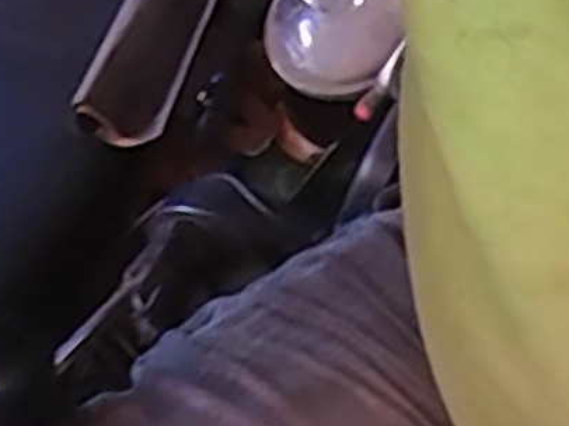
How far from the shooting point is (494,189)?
285mm

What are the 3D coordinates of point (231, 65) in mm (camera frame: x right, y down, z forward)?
(-38, -106, 740)

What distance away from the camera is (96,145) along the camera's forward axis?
0.69 metres

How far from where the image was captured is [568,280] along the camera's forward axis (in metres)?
0.28

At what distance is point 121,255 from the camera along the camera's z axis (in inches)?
26.34

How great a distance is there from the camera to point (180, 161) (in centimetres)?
70.6

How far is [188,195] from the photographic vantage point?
66.2cm

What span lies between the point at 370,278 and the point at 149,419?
118mm

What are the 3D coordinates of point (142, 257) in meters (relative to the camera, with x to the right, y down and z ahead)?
(-0.089, 0.028, 0.649)

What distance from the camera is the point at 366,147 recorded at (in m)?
0.66

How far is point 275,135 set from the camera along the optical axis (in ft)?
2.44

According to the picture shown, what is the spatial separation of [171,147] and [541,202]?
45.1 centimetres

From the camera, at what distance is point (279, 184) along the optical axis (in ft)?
2.46

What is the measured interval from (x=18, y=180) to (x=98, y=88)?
0.08m

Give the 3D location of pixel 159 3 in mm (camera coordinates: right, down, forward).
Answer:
(-89, -148, 727)
